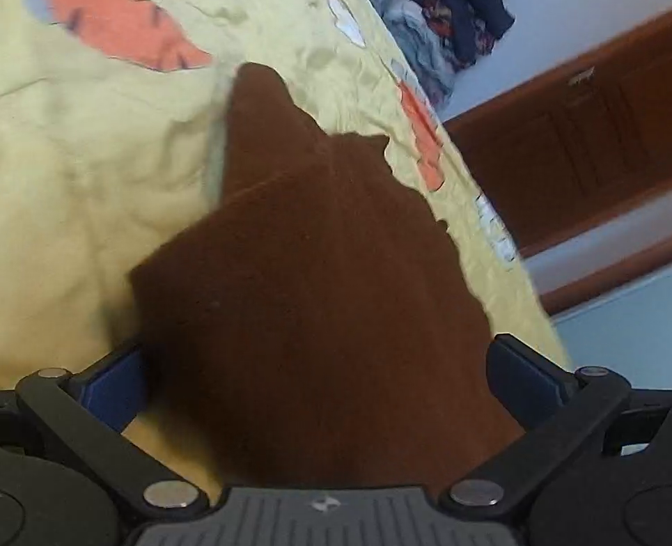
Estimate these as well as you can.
camera to point (x=464, y=134) distance pls
Round it. Spell it out. Two hundred thirty-seven centimetres.
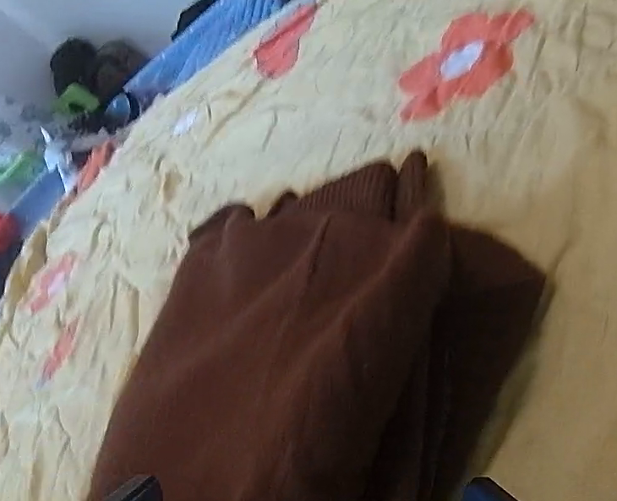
camera to point (x=372, y=34) distance pls
Round it. Spell it out. Forty-seven centimetres.
